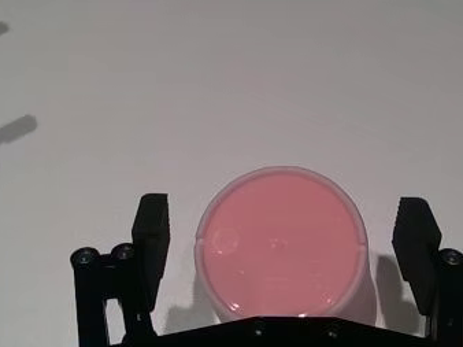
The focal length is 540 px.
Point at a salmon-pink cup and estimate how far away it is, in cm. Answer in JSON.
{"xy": [281, 244], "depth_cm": 16.3}
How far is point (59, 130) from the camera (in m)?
0.294
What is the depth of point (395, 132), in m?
0.267
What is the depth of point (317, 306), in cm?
15.3
